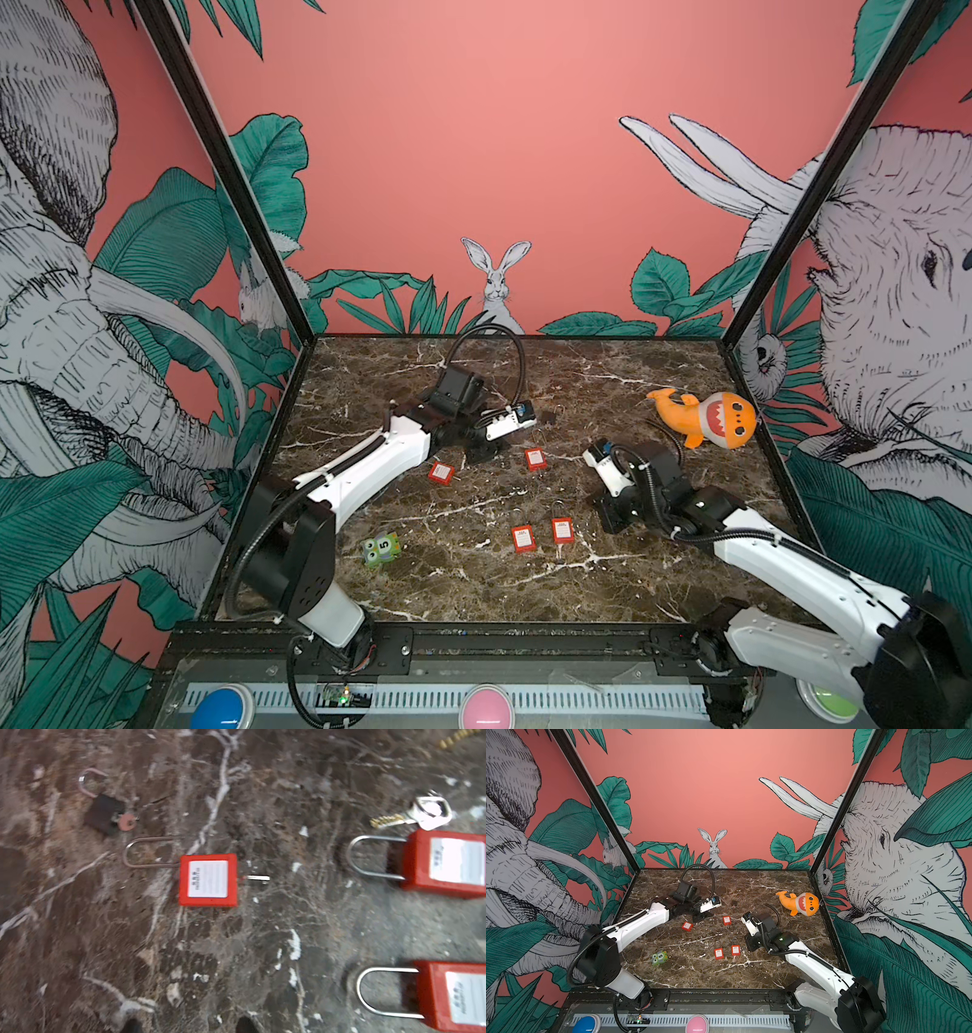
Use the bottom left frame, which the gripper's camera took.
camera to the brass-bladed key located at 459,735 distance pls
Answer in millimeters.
259
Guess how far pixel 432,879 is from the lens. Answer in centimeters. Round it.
22
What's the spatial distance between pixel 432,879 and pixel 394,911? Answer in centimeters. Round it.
3
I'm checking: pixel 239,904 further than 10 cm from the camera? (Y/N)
Y
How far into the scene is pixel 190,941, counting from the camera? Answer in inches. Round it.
9
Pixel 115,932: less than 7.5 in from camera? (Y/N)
N
